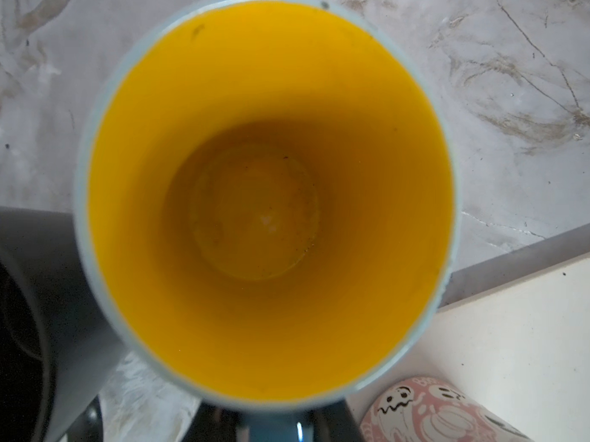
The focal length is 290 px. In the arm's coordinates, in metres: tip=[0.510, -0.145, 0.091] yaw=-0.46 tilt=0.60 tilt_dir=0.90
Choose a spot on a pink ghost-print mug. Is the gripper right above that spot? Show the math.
Pink ghost-print mug: pixel (420, 411)
Spot straight below the gripper: (255, 308)
Offset right in the picture ≈ 0.086 m
Offset up in the picture ≈ -0.047 m
Picture right, in the arm's axes = (cos(yaw), sin(yaw)) = (cos(-0.46), sin(-0.46)) = (0.896, -0.444)
Picture up, in the arm's axes = (-sin(yaw), cos(yaw)) = (0.444, 0.896)
Move = offset right × picture right + offset up × picture up = 0.086 × (0.896, -0.444) + (-0.047) × (0.444, 0.896) = (0.056, -0.080) m
Target = tip + move = (0.510, -0.145) + (0.056, -0.080) = (0.566, -0.225) m
Length of the move = √(0.056² + (-0.080)²) = 0.098 m
Lined up (within 0.02 m)? 0.098 ≥ 0.02, so no
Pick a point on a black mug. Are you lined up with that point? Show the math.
Black mug: pixel (0, 348)
Spot straight below the gripper: (255, 308)
Offset right in the picture ≈ -0.126 m
Offset up in the picture ≈ -0.011 m
Picture right, in the arm's axes = (cos(yaw), sin(yaw)) = (cos(-0.46), sin(-0.46)) = (0.896, -0.444)
Picture up, in the arm's axes = (-sin(yaw), cos(yaw)) = (0.444, 0.896)
Move = offset right × picture right + offset up × picture up = -0.126 × (0.896, -0.444) + (-0.011) × (0.444, 0.896) = (-0.118, 0.046) m
Target = tip + move = (0.510, -0.145) + (-0.118, 0.046) = (0.392, -0.099) m
Length of the move = √((-0.118)² + 0.046²) = 0.127 m
Lined up (within 0.02 m)? 0.127 ≥ 0.02, so no
